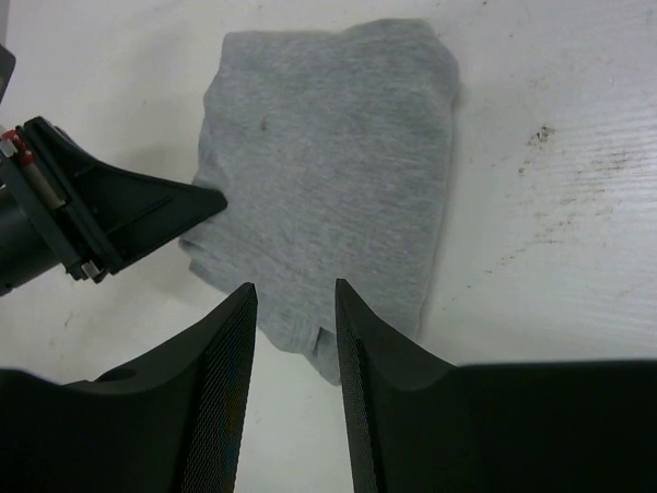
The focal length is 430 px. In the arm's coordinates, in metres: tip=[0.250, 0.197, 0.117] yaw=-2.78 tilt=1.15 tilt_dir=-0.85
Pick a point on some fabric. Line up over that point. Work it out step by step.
Fabric: at (327, 126)
Spot straight below the gripper: (411, 293)
Error right in the picture: about -0.042 m
Error up in the picture: about 0.098 m
Picture right, in the arm's axes = (cos(yaw), sin(yaw)) = (cos(-2.78), sin(-2.78)) = (-0.935, -0.354)
Picture up, in the arm's axes = (-sin(yaw), cos(yaw)) = (0.354, -0.935)
Move = error right * picture right + error up * picture up = -0.042 * (-0.935, -0.354) + 0.098 * (0.354, -0.935) = (0.074, -0.077) m
Target = tip + move = (0.250, 0.197) + (0.074, -0.077) = (0.324, 0.120) m
Distance to move = sqrt(0.074^2 + (-0.077)^2) = 0.107 m
Lined up to begin with (within 0.02 m)? 0.107 >= 0.02, so no
